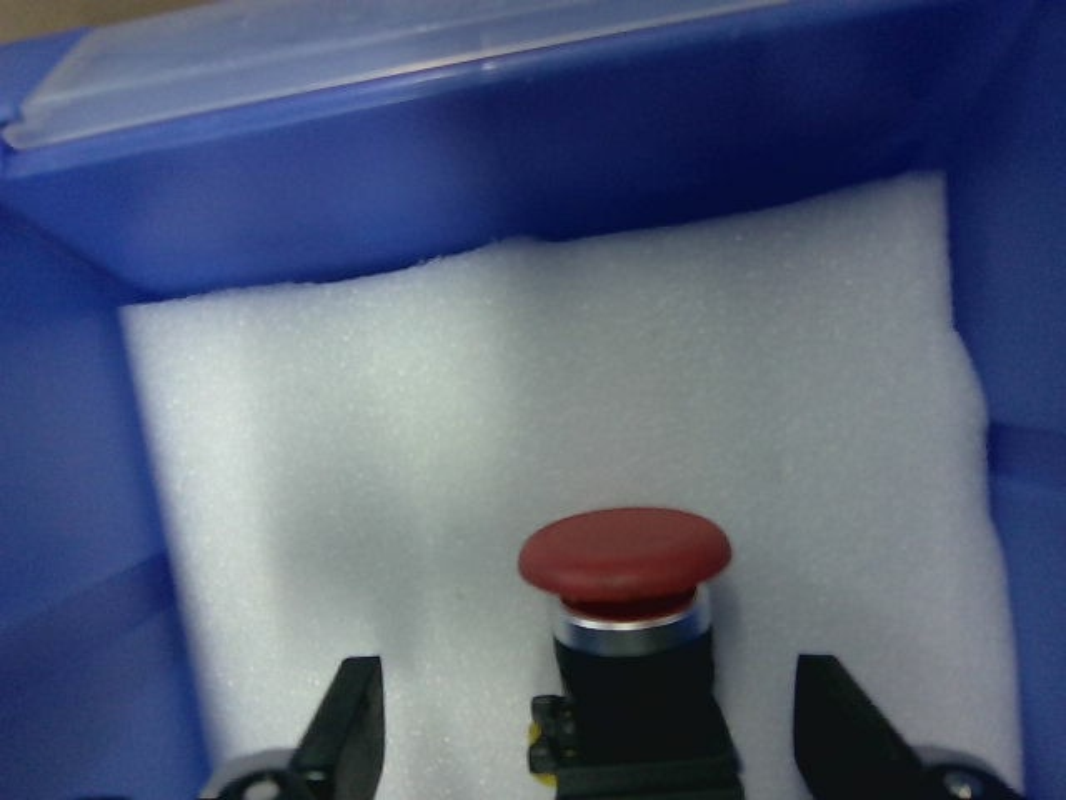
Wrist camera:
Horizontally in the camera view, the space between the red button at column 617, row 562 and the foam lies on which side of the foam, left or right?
Right

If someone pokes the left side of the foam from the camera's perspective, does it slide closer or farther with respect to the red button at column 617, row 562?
Closer

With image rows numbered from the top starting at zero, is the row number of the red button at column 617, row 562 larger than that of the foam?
Yes

